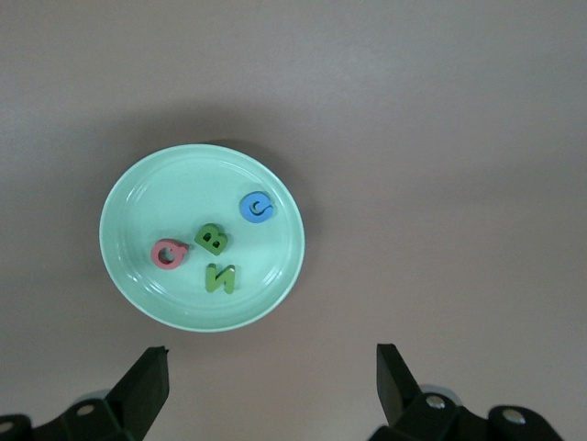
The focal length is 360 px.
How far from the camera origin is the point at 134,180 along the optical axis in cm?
33.3

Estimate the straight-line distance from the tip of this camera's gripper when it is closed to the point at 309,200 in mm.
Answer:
223

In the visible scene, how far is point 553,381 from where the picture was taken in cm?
47.3

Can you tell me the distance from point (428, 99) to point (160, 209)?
0.939 ft

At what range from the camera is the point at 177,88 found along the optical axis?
327mm

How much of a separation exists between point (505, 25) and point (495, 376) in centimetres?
41.5

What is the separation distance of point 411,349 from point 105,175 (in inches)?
15.69

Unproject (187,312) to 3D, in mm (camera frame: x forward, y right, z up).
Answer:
(385, -117, -99)

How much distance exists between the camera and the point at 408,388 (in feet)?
0.374

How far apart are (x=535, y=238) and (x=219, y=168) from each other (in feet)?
1.179

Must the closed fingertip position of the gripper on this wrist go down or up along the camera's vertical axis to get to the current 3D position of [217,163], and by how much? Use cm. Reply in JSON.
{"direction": "up", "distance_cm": 11.6}

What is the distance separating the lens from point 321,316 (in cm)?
41.5

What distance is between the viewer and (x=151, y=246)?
0.368 m

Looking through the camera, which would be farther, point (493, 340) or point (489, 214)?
point (493, 340)

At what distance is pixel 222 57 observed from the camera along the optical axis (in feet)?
1.053

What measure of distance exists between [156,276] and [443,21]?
1.238 feet

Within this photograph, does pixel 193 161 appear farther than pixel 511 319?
No

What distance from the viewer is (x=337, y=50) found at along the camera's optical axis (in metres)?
0.326

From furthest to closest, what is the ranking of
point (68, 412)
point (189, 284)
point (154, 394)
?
point (189, 284) > point (154, 394) > point (68, 412)

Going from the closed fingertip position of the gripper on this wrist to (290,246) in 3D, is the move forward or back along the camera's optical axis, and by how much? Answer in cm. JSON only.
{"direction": "forward", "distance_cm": 20.9}

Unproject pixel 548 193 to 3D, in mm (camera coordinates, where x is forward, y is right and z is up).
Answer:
(385, 278, 31)

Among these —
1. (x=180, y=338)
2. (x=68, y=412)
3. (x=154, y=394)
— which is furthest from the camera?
(x=180, y=338)

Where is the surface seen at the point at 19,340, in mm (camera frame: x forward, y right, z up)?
(396, -311, -133)

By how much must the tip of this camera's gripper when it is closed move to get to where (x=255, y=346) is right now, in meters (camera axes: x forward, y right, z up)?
(0.258, -0.037, -0.089)

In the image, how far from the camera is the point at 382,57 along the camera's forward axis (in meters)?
0.330

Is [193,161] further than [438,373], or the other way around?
[438,373]

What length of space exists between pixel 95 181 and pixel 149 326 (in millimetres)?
171
